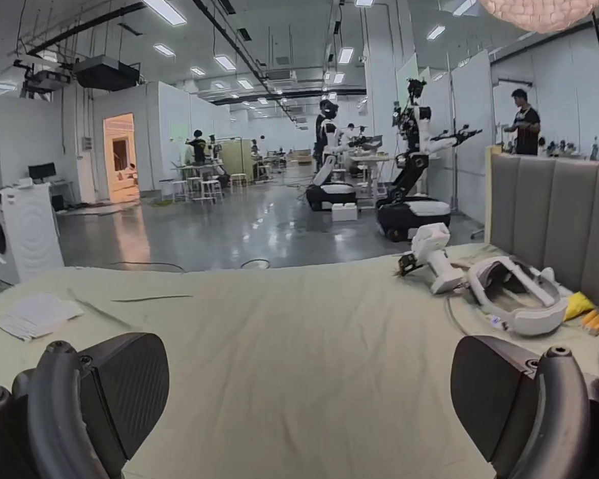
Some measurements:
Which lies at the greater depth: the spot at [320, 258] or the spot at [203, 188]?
the spot at [203, 188]

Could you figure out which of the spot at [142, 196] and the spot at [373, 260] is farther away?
the spot at [142, 196]

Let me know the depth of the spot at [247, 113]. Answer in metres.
around 6.63 m

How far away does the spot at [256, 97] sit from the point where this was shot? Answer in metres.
around 6.44 m

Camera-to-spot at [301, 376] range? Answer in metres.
around 0.50 m

